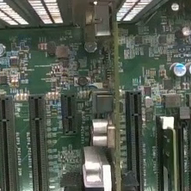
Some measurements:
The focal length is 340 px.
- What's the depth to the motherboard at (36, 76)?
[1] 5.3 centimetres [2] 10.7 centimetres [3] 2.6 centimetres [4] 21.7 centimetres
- 4
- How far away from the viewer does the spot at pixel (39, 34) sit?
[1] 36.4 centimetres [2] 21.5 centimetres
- 2
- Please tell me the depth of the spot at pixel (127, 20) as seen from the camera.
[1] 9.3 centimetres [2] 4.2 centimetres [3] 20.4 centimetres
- 3
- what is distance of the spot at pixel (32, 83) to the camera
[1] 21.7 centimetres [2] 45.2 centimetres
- 1
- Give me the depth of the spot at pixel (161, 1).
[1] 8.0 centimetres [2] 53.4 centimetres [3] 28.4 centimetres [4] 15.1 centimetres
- 4
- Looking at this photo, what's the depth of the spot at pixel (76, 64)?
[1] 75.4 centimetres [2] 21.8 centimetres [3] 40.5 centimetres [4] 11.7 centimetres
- 2
